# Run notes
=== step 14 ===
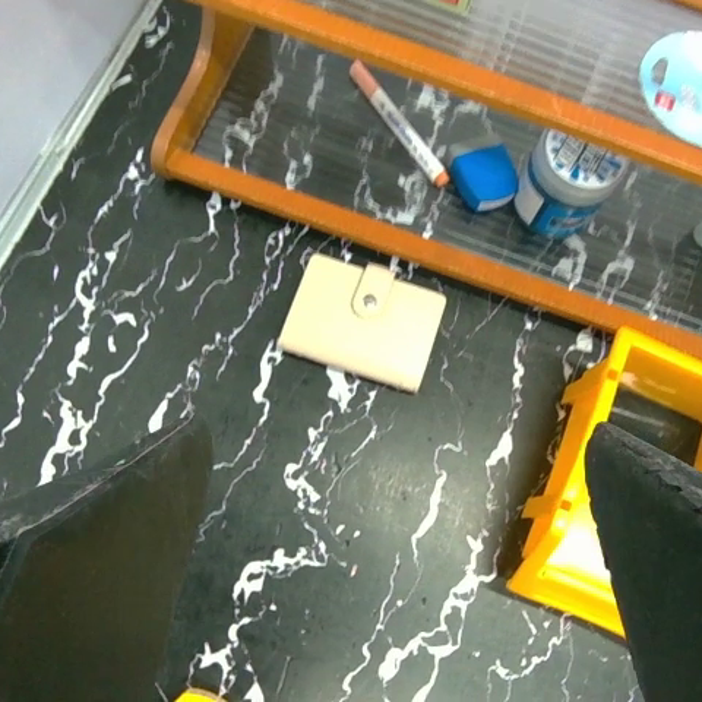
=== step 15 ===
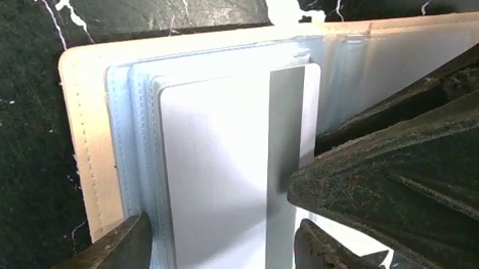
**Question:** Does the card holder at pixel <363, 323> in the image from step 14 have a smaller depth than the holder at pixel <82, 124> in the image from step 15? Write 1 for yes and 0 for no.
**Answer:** 0

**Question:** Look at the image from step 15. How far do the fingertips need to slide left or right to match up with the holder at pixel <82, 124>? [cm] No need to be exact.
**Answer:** 4 cm to the left.

